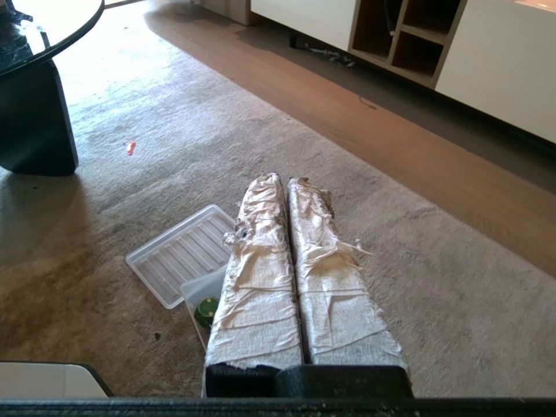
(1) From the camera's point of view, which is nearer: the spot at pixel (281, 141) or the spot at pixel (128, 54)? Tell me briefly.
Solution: The spot at pixel (281, 141), it seems.
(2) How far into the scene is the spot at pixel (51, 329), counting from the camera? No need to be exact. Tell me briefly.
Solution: Estimated at 0.7 meters.
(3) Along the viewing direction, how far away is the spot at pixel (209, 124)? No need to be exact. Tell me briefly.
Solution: 1.3 meters from the camera.
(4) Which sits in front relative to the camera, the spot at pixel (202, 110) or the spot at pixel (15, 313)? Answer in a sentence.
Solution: The spot at pixel (15, 313) is nearer.
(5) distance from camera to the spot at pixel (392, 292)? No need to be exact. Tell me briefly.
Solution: 0.9 meters or so.
